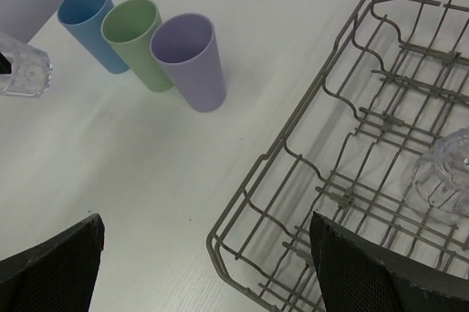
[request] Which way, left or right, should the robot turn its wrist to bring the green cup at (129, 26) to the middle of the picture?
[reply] Left
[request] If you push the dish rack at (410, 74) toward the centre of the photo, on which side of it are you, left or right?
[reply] Right
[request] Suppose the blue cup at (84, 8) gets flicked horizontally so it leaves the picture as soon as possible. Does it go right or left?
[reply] Left
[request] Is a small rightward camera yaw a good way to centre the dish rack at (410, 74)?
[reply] Yes
